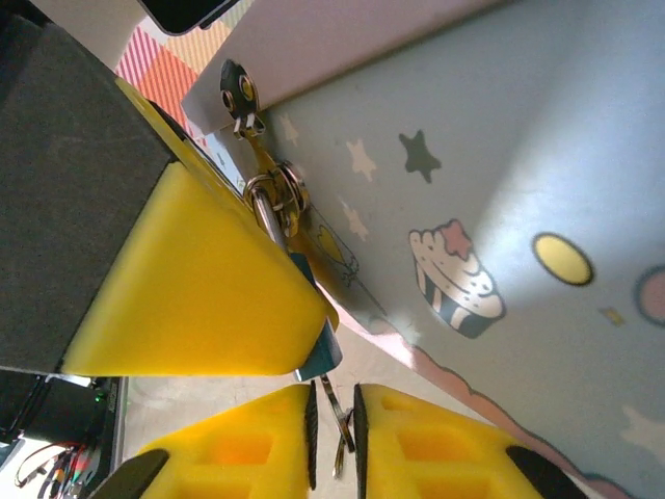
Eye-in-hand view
Measured from the camera, pixel [230, 203] is seventy-three millimetres away.
Pixel [26, 217] appears at a camera distance of sixty-one millimetres.
The z-distance from the camera to pixel [280, 373] is seventy-seven millimetres.
